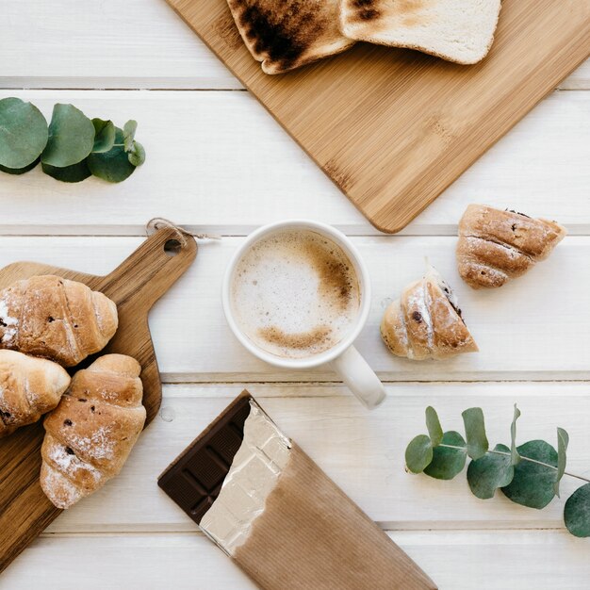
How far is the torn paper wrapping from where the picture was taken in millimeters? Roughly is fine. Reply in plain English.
675 mm or so.

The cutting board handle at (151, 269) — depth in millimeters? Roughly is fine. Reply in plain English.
I'd estimate 687 mm.

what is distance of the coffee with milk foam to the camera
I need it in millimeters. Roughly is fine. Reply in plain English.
663 mm.

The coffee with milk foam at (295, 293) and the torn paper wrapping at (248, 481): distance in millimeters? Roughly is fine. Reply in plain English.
Close to 121 mm.

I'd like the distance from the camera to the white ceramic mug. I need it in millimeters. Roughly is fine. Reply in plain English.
Looks like 635 mm.

